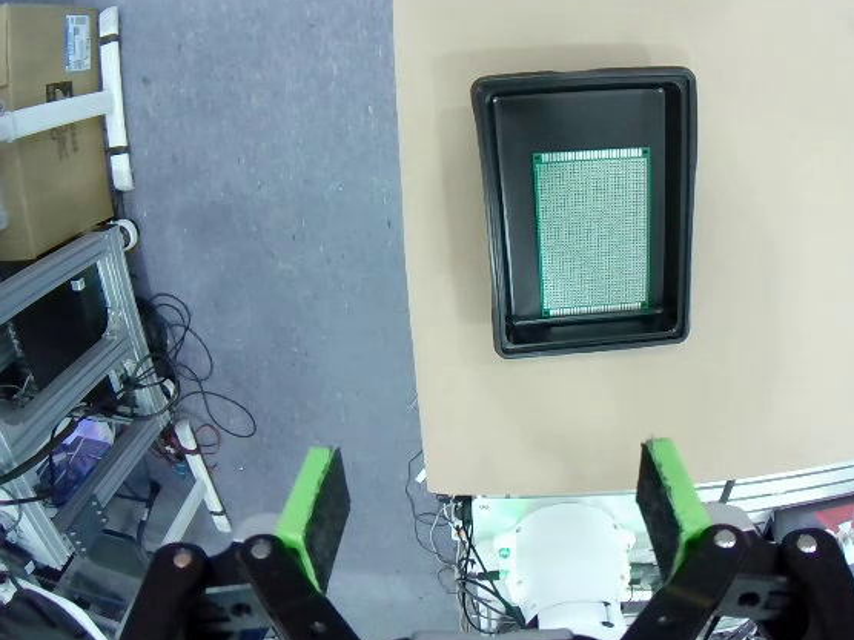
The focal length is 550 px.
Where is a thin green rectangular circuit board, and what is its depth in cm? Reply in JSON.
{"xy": [592, 232], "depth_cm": 37.9}
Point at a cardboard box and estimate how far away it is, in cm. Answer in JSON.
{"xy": [59, 183], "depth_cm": 101.6}
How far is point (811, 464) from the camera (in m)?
0.471
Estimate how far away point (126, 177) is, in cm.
122.1
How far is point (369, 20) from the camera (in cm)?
109.1
